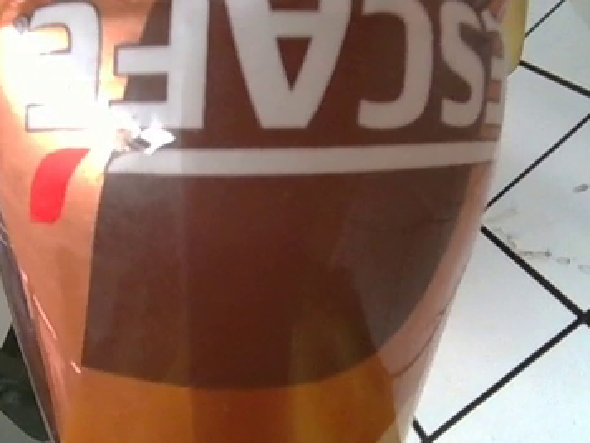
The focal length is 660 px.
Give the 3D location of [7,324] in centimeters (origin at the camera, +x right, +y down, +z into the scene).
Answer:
(-18.2, 6.5, 39.4)

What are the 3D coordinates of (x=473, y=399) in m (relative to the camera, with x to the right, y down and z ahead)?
(0.091, 0.092, 0.348)

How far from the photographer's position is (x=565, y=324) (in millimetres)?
342

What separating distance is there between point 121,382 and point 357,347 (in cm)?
2.2

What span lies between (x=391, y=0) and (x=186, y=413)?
3.9cm

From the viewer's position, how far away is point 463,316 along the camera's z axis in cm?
38.2

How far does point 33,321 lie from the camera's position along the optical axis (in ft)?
0.201

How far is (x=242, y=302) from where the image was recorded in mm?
55

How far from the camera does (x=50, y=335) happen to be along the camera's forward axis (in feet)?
0.197

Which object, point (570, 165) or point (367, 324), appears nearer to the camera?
point (367, 324)

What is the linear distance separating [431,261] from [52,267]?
35 mm

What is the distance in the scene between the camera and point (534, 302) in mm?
360

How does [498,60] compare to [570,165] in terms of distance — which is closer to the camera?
[498,60]

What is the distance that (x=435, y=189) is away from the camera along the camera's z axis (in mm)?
60

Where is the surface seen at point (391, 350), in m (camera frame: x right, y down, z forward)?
(0.009, 0.012, 0.063)

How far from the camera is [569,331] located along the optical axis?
1.113ft

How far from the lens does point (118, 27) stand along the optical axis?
0.052 meters

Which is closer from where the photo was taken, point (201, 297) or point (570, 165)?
point (201, 297)

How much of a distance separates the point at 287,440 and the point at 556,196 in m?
0.364

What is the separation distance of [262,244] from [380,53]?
1.8 centimetres

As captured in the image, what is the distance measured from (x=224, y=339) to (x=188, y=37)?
0.025m
